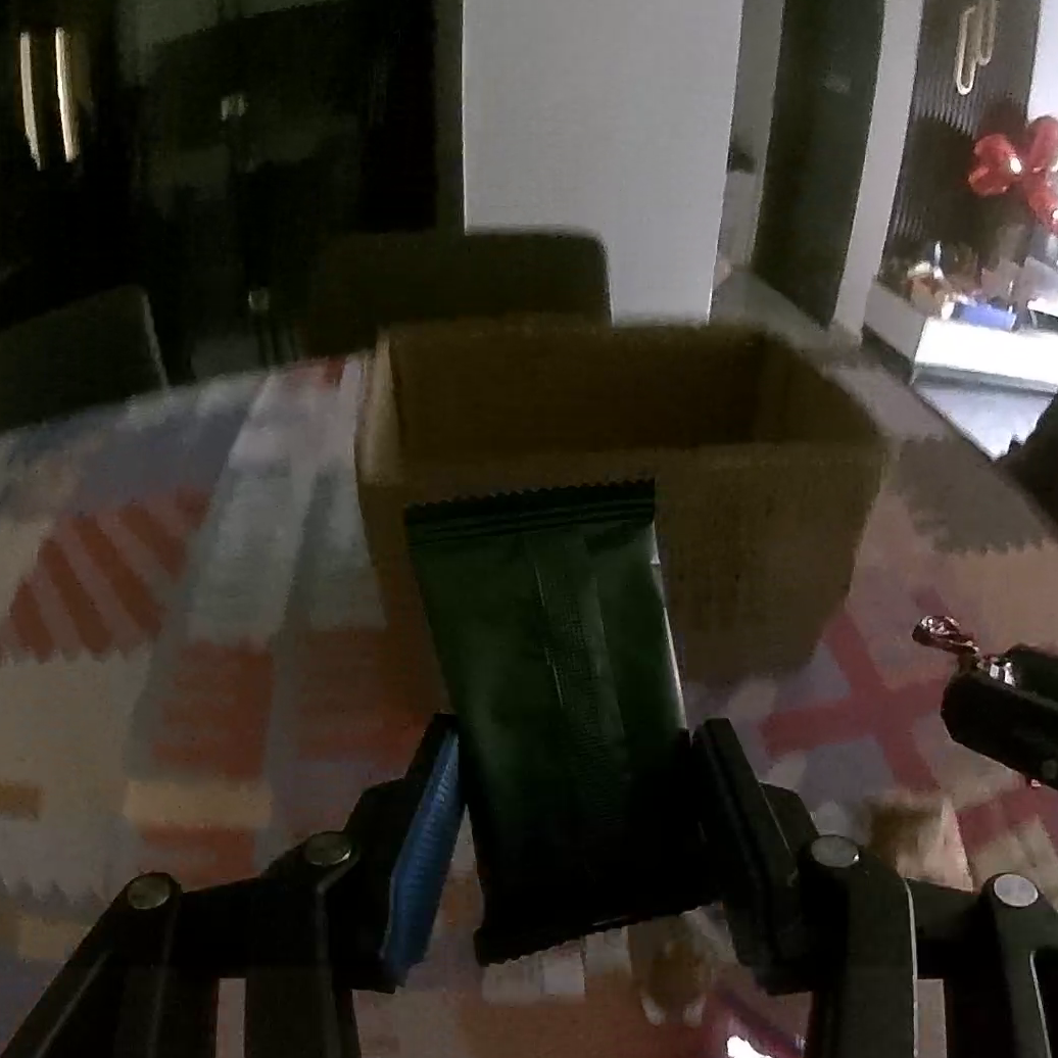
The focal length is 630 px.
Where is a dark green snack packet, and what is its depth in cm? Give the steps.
Pixel: (544, 606)
Edge pixels: (462, 733), (680, 697)
Size in the image = sqrt((680 - 462)**2 + (733 - 697)**2) = 221 px
True size ~ 4.2 cm
Depth = focal length * true size / size in the image = 630 * 4.2 / 221 = 12.0 cm
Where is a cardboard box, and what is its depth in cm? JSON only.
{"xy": [766, 464], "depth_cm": 23.9}
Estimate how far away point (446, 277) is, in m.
0.673
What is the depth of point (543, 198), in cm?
120.3
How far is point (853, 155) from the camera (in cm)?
221.9
